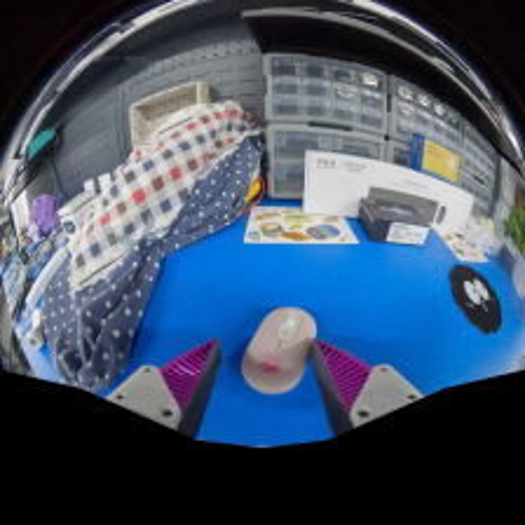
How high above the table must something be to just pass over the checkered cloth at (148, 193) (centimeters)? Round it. 24
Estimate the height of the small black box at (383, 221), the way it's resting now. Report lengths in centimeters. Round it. 5
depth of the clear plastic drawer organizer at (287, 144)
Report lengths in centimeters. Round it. 40
